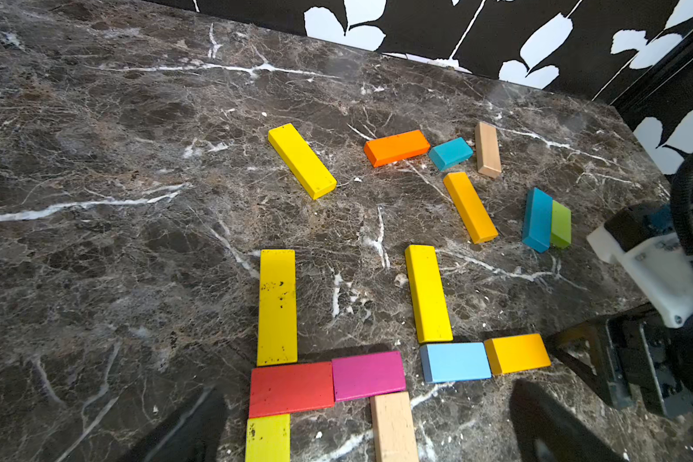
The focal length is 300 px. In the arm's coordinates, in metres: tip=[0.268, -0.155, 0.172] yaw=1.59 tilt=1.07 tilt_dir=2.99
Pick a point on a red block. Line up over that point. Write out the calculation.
Red block: pixel (290, 388)
Going straight down, the gripper lands at: (301, 417)
Offset right in the picture ≈ -0.012 m
Offset up in the picture ≈ 0.017 m
Picture right, in the arm's axes = (cos(yaw), sin(yaw)) = (cos(1.59), sin(1.59)) = (-0.019, 1.000)
Picture up, in the arm's axes = (-sin(yaw), cos(yaw)) = (-1.000, -0.019)
Move = offset right * picture right + offset up * picture up = -0.012 * (-0.019, 1.000) + 0.017 * (-1.000, -0.019) = (-0.017, -0.012) m
Goal = tip + move = (0.268, -0.155) + (-0.017, -0.012) = (0.251, -0.167) m
Length of the move = sqrt((-0.017)^2 + (-0.012)^2) = 0.021 m
Lined up before the move (within 0.02 m)? 0.021 >= 0.02, so no
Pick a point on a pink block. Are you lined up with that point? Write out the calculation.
Pink block: pixel (366, 375)
Going straight down, the gripper lands at: (301, 417)
Offset right in the picture ≈ 0.048 m
Offset up in the picture ≈ 0.027 m
Picture right, in the arm's axes = (cos(yaw), sin(yaw)) = (cos(1.59), sin(1.59)) = (-0.019, 1.000)
Picture up, in the arm's axes = (-sin(yaw), cos(yaw)) = (-1.000, -0.019)
Move = offset right * picture right + offset up * picture up = 0.048 * (-0.019, 1.000) + 0.027 * (-1.000, -0.019) = (-0.028, 0.047) m
Goal = tip + move = (0.268, -0.155) + (-0.028, 0.047) = (0.240, -0.108) m
Length of the move = sqrt((-0.028)^2 + 0.047^2) = 0.055 m
Lined up (within 0.02 m)? 0.055 >= 0.02, so no
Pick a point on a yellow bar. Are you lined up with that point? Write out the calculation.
Yellow bar: pixel (313, 176)
Going straight down, the gripper lands at: (301, 417)
Offset right in the picture ≈ -0.011 m (measured parallel to the ground, though from here the point appears right of the landing spot)
Offset up in the picture ≈ 0.207 m
Picture right, in the arm's axes = (cos(yaw), sin(yaw)) = (cos(1.59), sin(1.59)) = (-0.019, 1.000)
Picture up, in the arm's axes = (-sin(yaw), cos(yaw)) = (-1.000, -0.019)
Move = offset right * picture right + offset up * picture up = -0.011 * (-0.019, 1.000) + 0.207 * (-1.000, -0.019) = (-0.207, -0.015) m
Goal = tip + move = (0.268, -0.155) + (-0.207, -0.015) = (0.061, -0.170) m
Length of the move = sqrt((-0.207)^2 + (-0.015)^2) = 0.208 m
Lined up (within 0.02 m)? 0.208 >= 0.02, so no
